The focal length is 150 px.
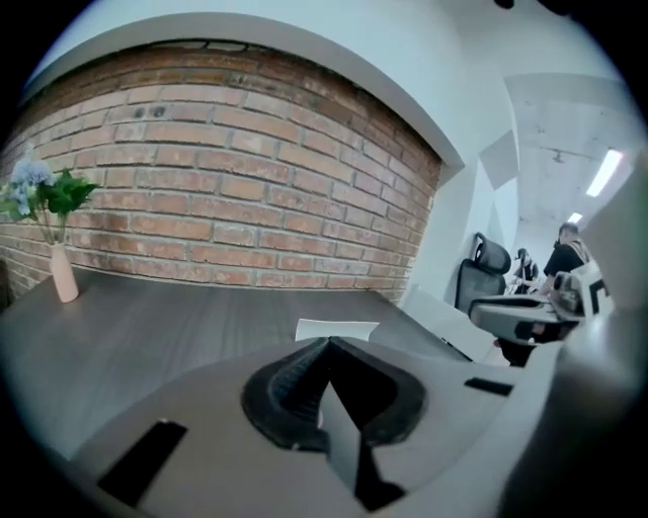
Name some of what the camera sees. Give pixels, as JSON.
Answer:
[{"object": "case", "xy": [337, 330]}]

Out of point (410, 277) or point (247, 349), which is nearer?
point (247, 349)

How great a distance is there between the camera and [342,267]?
53.3cm

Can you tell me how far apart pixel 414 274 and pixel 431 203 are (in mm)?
363

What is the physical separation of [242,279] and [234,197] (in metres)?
0.223

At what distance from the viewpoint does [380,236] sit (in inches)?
22.01

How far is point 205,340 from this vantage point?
0.682 ft

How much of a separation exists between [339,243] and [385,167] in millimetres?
317

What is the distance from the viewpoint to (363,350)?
83mm

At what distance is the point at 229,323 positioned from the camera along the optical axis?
268 millimetres

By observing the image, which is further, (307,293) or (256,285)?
(307,293)

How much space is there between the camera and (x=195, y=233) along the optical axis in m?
0.314

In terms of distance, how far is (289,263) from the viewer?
0.446 m

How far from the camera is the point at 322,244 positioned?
1.547ft

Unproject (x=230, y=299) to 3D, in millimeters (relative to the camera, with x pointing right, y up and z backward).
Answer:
(-238, -101, -339)

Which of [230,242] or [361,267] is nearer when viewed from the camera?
[230,242]

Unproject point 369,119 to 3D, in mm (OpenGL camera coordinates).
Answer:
(141, 457, -386)

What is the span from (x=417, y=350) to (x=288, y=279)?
407mm
